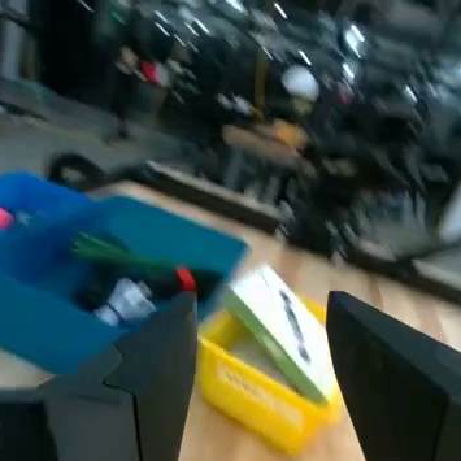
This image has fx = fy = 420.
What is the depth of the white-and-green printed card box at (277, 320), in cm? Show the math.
Actual size ≈ 12.2 cm
Opposite edges: (241, 278), (336, 389)
Size in pixels = √((336 − 241)² + (389 − 278)²) = 146 px
Distance from the camera = focal length × actual size ÷ size in pixels = 420 × 12.2 ÷ 146 = 35.1 cm
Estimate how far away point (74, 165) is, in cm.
69.6
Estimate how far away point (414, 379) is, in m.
0.07
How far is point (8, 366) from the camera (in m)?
0.30
